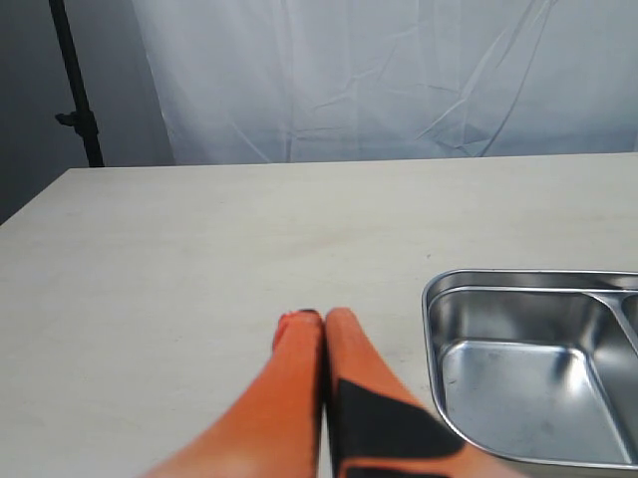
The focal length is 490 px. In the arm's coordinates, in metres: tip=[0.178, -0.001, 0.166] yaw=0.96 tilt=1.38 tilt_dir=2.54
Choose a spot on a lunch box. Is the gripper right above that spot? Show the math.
Lunch box: pixel (518, 289)
Where the gripper would land: below the picture
Error right in the picture ≈ 0.142 m
Error up in the picture ≈ 0.195 m
Picture right, in the arm's axes = (cos(yaw), sin(yaw)) = (cos(0.96), sin(0.96)) = (0.574, 0.819)
Picture up, in the arm's axes = (-sin(yaw), cos(yaw)) = (-0.819, 0.574)
Move = error right × picture right + error up × picture up = 0.142 × (0.574, 0.819) + 0.195 × (-0.819, 0.574) = (-0.078, 0.228) m
Target = tip + move = (0.178, -0.001) + (-0.078, 0.228) = (0.100, 0.227) m
Distance to move = √((-0.078)² + 0.228²) = 0.241 m
Lined up (within 0.02 m)? 0.241 ≥ 0.02, so no
